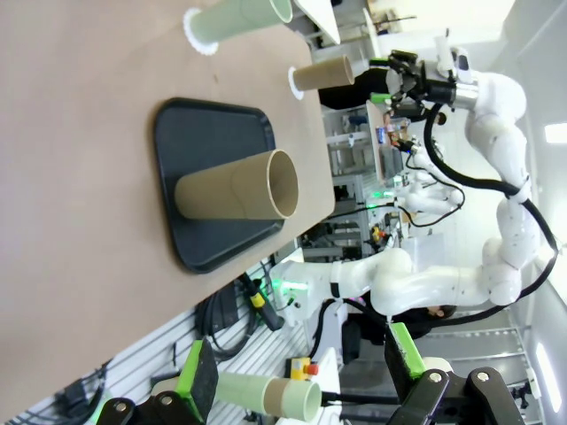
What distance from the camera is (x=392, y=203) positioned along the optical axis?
2246 millimetres

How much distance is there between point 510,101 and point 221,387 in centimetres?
86.4

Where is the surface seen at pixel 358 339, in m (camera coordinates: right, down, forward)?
(0.604, 0.985, 2.445)

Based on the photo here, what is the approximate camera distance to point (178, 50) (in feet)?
1.475

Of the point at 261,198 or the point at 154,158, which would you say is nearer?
the point at 261,198

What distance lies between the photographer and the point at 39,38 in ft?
0.784

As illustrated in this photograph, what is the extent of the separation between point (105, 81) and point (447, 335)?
4.542 meters

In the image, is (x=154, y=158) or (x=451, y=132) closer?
(x=154, y=158)

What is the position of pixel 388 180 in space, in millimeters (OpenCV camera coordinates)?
(792, -287, 2347)

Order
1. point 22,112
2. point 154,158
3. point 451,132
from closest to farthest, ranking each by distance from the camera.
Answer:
point 22,112 < point 154,158 < point 451,132

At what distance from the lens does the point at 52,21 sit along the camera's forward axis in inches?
9.82

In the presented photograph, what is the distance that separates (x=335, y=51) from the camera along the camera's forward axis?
367.9cm

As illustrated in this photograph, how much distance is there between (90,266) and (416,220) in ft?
7.851

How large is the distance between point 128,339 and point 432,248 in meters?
2.355

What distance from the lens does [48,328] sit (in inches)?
9.88

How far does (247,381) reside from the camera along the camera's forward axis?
24.10 inches

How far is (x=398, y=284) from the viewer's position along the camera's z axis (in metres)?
0.803

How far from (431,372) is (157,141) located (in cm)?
40.7

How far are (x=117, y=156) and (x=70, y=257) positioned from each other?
0.442 ft

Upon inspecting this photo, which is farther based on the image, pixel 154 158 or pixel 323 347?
pixel 323 347

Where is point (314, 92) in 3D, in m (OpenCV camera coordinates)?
(0.099, -0.412, 1.003)

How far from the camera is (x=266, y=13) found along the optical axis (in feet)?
1.380

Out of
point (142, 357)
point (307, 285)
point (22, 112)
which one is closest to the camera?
point (22, 112)
